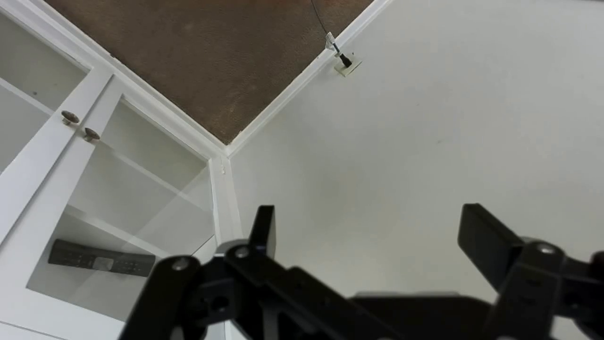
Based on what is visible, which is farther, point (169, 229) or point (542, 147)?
point (169, 229)

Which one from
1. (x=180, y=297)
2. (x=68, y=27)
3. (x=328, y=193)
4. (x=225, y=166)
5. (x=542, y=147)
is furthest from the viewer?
(x=225, y=166)

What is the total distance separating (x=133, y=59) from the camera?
1.183 metres

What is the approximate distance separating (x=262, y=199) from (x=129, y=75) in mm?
642

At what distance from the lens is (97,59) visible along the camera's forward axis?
1135mm

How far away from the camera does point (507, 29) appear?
0.779 metres

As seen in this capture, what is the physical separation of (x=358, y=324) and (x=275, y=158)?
1117mm

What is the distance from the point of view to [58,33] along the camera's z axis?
3.446ft

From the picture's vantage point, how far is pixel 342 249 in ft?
2.581

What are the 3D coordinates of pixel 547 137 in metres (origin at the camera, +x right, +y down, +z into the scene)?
(0.424, -0.061, 0.601)

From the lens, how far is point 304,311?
81mm

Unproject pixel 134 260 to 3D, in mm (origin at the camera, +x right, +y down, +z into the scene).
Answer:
(-362, 190, 741)

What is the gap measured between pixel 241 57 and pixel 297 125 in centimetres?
33.3

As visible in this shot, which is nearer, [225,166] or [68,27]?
[68,27]

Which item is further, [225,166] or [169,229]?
[225,166]

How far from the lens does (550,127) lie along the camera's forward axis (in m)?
0.607

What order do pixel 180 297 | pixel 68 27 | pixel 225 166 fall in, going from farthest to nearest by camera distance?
1. pixel 225 166
2. pixel 68 27
3. pixel 180 297

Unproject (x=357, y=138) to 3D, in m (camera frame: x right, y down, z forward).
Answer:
(0.148, -0.093, 0.942)

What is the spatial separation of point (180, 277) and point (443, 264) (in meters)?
0.602

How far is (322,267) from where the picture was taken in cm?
80.1

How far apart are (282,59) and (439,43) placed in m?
0.583

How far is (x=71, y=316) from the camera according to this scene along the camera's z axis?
49.1cm

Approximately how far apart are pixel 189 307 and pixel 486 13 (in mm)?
988
